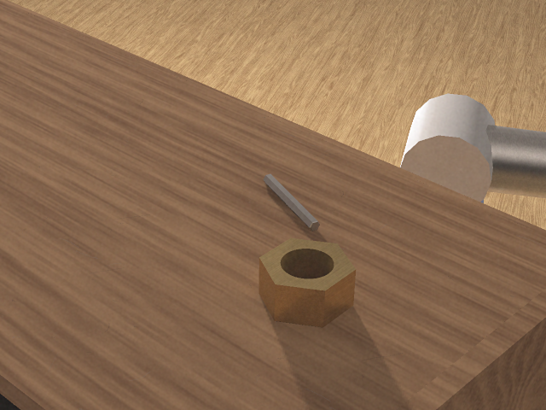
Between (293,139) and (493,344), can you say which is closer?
(493,344)

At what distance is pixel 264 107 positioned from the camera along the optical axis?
350.5 cm

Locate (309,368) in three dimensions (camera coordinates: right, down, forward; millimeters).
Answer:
(13, 58, 378)

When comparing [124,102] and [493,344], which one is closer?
[493,344]

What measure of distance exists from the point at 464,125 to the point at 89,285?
53.7 cm

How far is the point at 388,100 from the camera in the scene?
356.6 centimetres

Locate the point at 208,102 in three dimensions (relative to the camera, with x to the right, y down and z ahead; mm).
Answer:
(-34, -54, 561)

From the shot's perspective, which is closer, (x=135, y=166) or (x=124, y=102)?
(x=135, y=166)

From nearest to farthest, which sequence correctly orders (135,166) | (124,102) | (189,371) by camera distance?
(189,371) → (135,166) → (124,102)

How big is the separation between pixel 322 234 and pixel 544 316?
99mm

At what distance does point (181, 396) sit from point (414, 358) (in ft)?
0.278

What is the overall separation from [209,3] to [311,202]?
12.879 ft

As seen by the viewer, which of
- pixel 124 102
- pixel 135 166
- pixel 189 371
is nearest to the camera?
pixel 189 371

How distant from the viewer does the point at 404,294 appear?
0.417 m

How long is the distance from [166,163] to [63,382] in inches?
6.22

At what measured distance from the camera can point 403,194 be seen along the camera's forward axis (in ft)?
1.583

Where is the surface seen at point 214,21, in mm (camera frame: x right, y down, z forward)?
(-226, -709, 4142)

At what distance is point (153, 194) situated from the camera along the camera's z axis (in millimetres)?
479

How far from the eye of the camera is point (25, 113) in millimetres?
546

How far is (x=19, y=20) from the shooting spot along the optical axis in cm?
65.3

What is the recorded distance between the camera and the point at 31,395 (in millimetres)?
363

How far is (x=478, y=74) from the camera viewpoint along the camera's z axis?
375.6cm

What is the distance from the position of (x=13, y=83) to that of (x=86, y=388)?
0.257m
